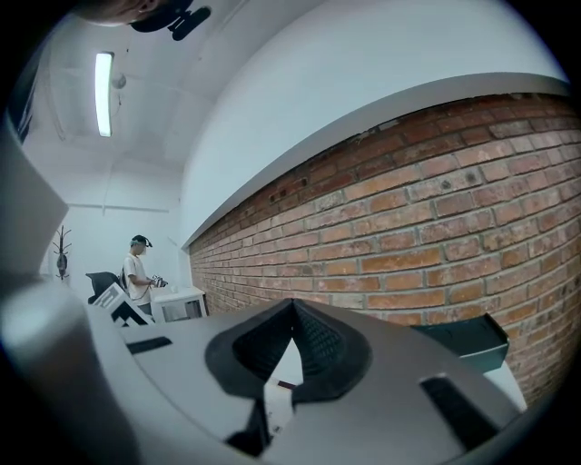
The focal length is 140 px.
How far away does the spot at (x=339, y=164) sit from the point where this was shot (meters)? 0.449 m, roughly.
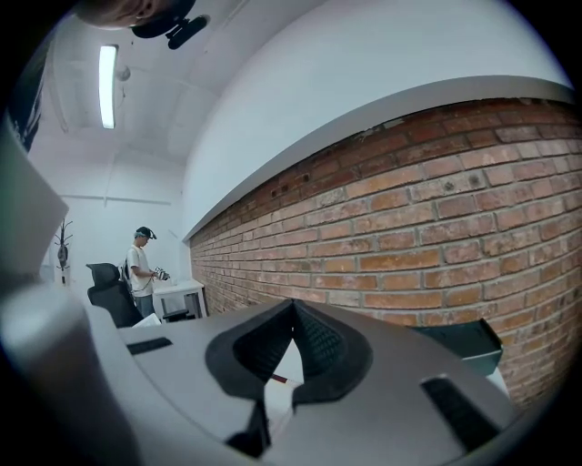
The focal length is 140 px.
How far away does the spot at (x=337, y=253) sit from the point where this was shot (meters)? 0.447 m, roughly.
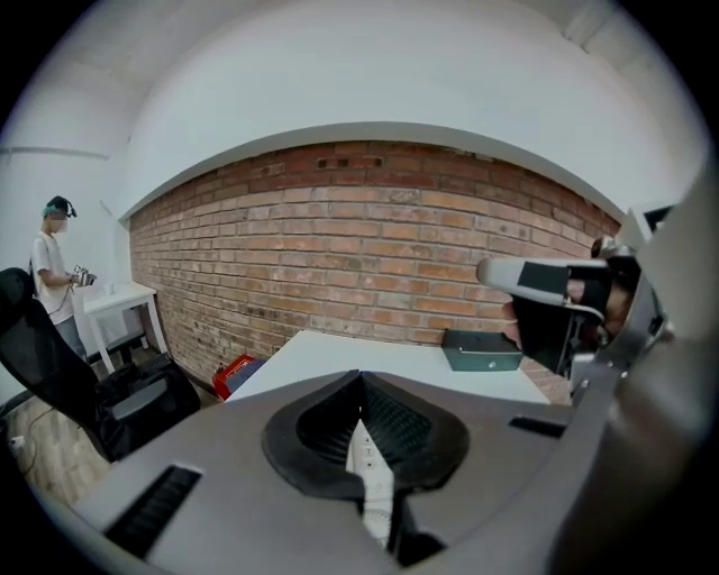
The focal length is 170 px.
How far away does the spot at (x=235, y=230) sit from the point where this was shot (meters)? 0.620 m, roughly.
